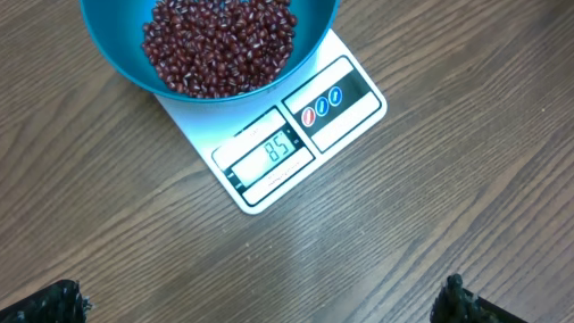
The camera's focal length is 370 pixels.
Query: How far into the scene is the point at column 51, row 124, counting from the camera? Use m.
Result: Approximately 0.314 metres.
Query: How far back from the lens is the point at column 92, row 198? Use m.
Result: 0.306 metres from the camera.
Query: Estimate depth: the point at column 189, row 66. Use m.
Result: The camera is 0.275 metres from the point at column 189, row 66.
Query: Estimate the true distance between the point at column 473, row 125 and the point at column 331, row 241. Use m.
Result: approx 0.163 metres
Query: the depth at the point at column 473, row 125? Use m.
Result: Roughly 0.336 metres from the viewpoint.
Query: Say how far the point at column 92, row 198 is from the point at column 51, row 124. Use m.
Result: approx 0.077 metres
